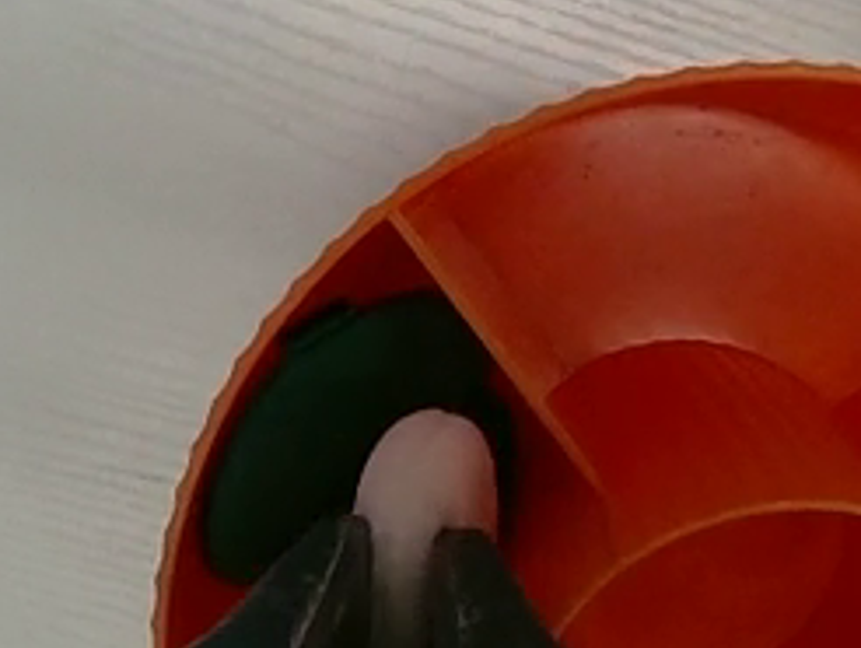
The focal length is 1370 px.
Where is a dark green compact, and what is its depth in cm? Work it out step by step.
Position in the image: (302, 429)
Edge pixels: (207, 478), (489, 364)
Size in pixels = sqrt((489 - 207)^2 + (478 - 364)^2) = 304 px
Real size ≈ 3.7 cm
Distance from the camera = focal length * real size / size in pixels = 1370 * 3.7 / 304 = 16.7 cm
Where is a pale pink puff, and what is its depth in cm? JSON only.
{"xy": [428, 471], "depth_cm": 15.0}
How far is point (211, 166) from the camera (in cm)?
24.8
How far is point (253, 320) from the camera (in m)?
0.253
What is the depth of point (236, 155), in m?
0.248
